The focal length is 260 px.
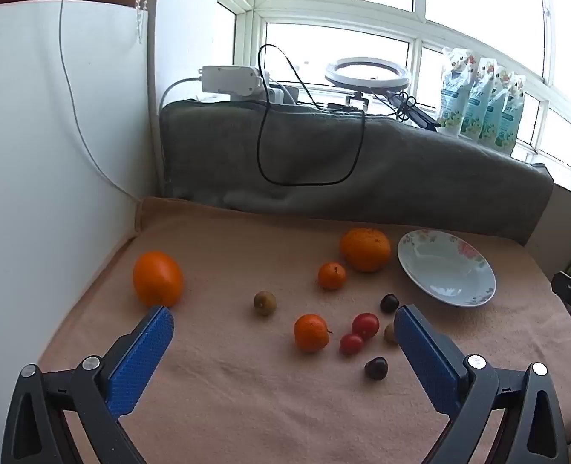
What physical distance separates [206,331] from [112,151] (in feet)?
0.942

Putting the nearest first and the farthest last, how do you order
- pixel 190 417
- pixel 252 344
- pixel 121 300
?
pixel 190 417
pixel 252 344
pixel 121 300

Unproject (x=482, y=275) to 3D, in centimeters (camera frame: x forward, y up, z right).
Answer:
(33.5, -7.2, 32.1)

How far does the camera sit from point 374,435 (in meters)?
0.176

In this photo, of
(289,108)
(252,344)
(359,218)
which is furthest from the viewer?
(359,218)

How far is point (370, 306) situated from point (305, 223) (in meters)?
0.187

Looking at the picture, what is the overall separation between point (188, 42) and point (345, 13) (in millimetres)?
751

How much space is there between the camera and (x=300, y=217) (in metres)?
0.447

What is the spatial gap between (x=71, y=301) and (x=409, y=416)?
0.417m

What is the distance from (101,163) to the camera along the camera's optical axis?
29.4 cm

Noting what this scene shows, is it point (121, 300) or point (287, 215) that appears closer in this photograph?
point (121, 300)

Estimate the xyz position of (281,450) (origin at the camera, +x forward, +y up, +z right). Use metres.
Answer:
(0.167, -0.187, -0.003)

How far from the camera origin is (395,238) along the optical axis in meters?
0.432

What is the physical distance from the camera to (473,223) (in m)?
0.437

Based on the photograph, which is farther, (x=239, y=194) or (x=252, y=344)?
(x=239, y=194)

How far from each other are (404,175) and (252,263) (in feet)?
0.903

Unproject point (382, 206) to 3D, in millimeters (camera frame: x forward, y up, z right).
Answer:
(421, 44, 165)

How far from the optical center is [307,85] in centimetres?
100.8

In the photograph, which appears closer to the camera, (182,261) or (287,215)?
(182,261)

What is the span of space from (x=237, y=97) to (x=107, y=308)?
38.0 centimetres

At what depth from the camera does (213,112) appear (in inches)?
15.15

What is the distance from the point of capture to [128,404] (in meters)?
0.061

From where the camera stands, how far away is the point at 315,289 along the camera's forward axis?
339mm
